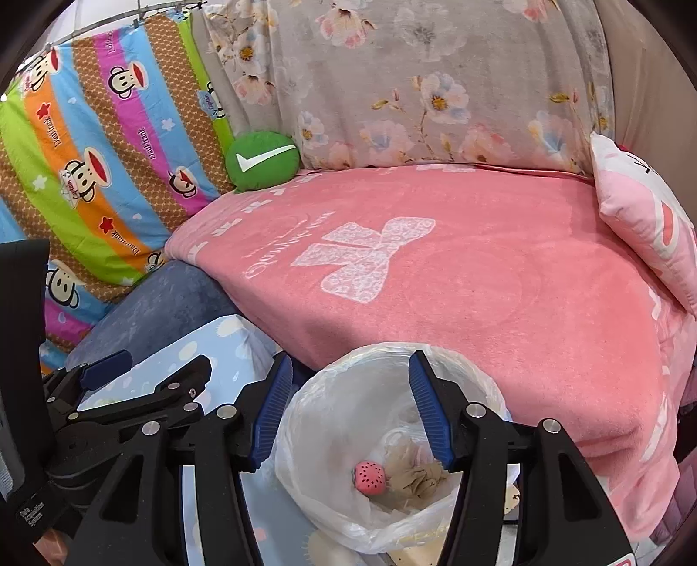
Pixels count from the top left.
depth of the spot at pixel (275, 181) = 112.1 centimetres.
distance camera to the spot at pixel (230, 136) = 106.0 centimetres.
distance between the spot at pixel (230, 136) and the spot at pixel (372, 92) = 74.5 centimetres.
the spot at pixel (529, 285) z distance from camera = 34.2 centimetres.
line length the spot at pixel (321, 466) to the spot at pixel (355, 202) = 62.8 centimetres.
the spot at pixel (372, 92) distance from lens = 72.0 centimetres.
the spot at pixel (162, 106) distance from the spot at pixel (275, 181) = 66.1 centimetres.
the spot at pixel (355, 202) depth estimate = 71.1 centimetres.
